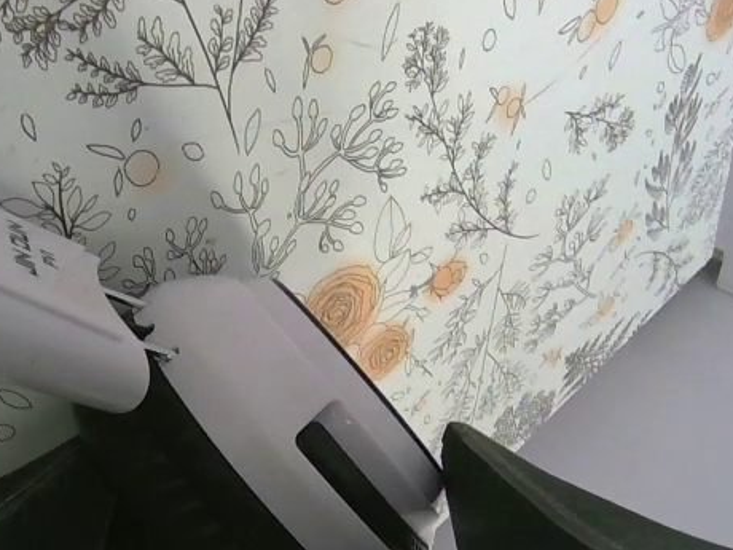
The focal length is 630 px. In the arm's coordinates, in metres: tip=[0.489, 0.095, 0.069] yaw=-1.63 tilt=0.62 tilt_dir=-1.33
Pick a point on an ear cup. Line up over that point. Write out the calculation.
Ear cup: at (214, 531)
Going straight down, the gripper lands at: (278, 435)
Offset right in the picture ≈ -0.029 m
Offset up in the picture ≈ 0.011 m (as if seen from straight overhead; perspective puts the point's pixel below the landing spot)
Picture right, in the arm's axes = (cos(yaw), sin(yaw)) = (cos(-1.63), sin(-1.63)) = (-0.059, -0.998)
Picture up, in the arm's axes = (-sin(yaw), cos(yaw)) = (0.998, -0.059)
Move = offset right * picture right + offset up * picture up = -0.029 * (-0.059, -0.998) + 0.011 * (0.998, -0.059) = (0.013, 0.028) m
Target = tip + move = (0.489, 0.095) + (0.013, 0.028) = (0.502, 0.123) m
Length of the move = sqrt(0.013^2 + 0.028^2) = 0.031 m
Already lined up (within 0.02 m)? 0.031 >= 0.02, so no
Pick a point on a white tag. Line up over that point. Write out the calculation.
White tag: at (23, 314)
Going straight down, the gripper lands at: (278, 435)
Offset right in the picture ≈ -0.046 m
Offset up in the picture ≈ 0.054 m
Picture right, in the arm's axes = (cos(yaw), sin(yaw)) = (cos(-1.63), sin(-1.63)) = (-0.059, -0.998)
Picture up, in the arm's axes = (-sin(yaw), cos(yaw)) = (0.998, -0.059)
Move = offset right * picture right + offset up * picture up = -0.046 * (-0.059, -0.998) + 0.054 * (0.998, -0.059) = (0.057, 0.043) m
Target = tip + move = (0.489, 0.095) + (0.057, 0.043) = (0.546, 0.138) m
Length of the move = sqrt(0.057^2 + 0.043^2) = 0.071 m
Already lined up (within 0.02 m)? 0.071 >= 0.02, so no
